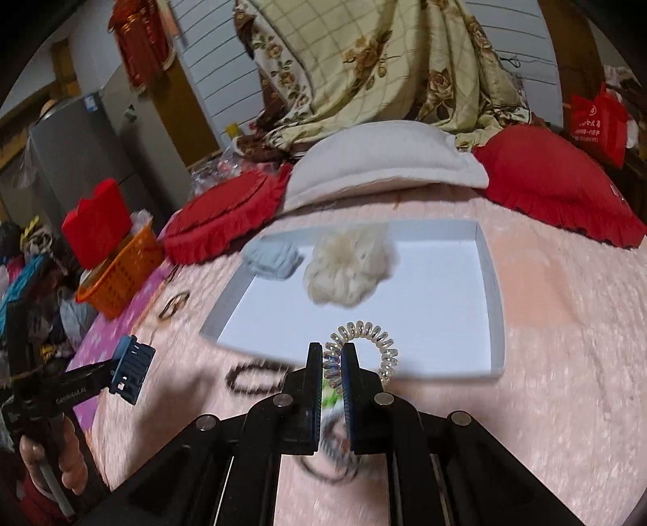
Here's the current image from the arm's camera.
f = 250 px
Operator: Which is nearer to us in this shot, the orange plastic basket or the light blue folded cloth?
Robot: the light blue folded cloth
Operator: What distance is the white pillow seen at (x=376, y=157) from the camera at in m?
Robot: ~0.375 metres
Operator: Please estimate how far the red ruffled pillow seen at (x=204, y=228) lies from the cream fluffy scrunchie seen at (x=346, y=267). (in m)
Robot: ~0.328 metres
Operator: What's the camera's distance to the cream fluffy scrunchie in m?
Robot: ~0.281 metres
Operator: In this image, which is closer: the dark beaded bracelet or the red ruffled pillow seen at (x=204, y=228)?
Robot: the dark beaded bracelet
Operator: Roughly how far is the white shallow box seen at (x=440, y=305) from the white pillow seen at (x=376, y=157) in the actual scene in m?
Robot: ~0.275 metres
